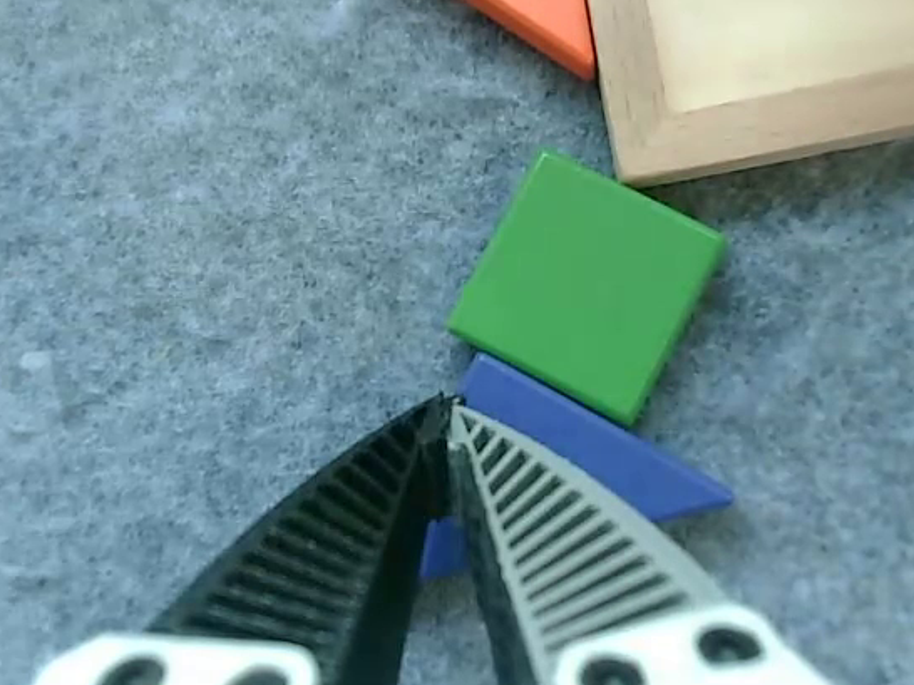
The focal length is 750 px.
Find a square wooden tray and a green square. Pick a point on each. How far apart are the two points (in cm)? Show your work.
Square wooden tray: at (767, 32), depth ~ 13.1 cm
Green square: at (593, 273), depth ~ 12.5 cm
Difference in the image plane ~ 5.2 cm
Depth difference = 13.1 - 12.5 = 0.6 cm
Distance = sqrt(difference in the image plane**2 + depth difference**2) = sqrt(5.2**2 + 0.6**2) = 5.2 cm
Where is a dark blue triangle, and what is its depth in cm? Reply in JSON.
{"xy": [648, 476], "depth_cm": 12.1}
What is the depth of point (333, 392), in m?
0.140
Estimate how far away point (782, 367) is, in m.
0.130
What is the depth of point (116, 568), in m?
0.143
